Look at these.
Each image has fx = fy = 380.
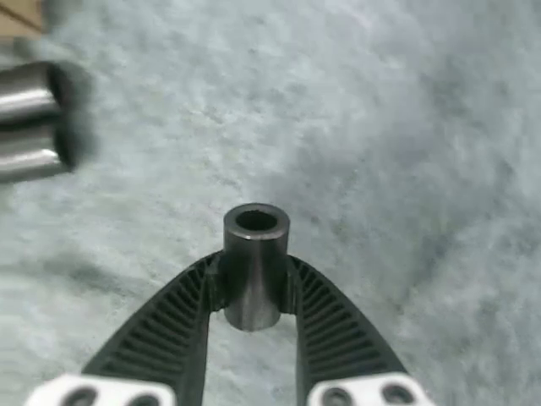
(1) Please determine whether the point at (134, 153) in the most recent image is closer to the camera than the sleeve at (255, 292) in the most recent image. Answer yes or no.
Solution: No
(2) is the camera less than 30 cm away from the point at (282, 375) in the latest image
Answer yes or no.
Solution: Yes
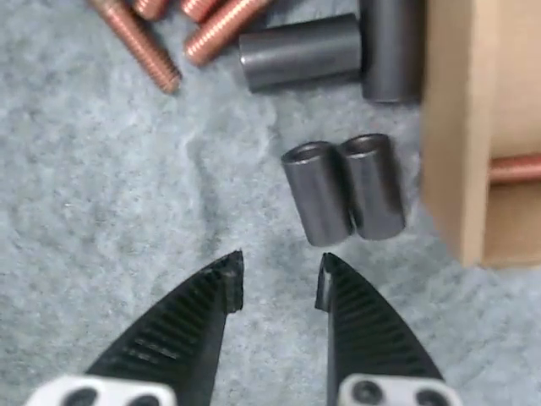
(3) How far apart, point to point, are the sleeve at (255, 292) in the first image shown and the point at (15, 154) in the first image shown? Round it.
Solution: 9 cm
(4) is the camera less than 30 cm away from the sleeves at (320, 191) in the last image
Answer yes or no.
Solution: Yes
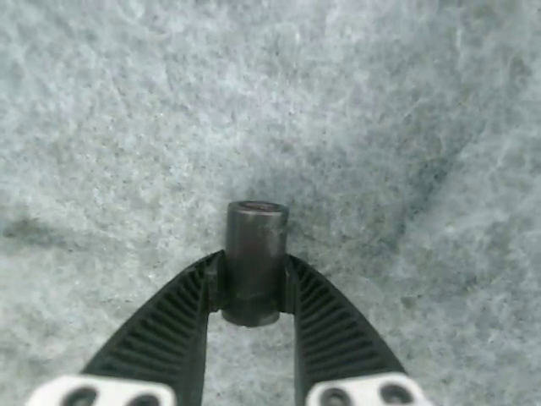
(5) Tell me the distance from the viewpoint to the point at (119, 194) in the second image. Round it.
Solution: 14 cm
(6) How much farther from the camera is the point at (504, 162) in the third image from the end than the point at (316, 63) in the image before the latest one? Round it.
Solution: 3 cm
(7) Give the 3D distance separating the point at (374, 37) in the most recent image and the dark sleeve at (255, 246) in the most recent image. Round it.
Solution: 7 cm
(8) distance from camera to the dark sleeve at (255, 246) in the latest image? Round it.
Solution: 11 cm
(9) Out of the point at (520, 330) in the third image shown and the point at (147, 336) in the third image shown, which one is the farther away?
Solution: The point at (520, 330) in the third image shown
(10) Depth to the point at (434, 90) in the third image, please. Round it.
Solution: 12 cm
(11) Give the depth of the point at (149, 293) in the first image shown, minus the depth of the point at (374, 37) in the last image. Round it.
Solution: 3 cm
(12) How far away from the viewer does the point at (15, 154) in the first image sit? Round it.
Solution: 13 cm
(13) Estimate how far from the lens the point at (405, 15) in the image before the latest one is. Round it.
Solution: 10 cm
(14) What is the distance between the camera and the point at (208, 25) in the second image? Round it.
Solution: 11 cm
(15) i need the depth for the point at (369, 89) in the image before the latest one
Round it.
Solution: 12 cm
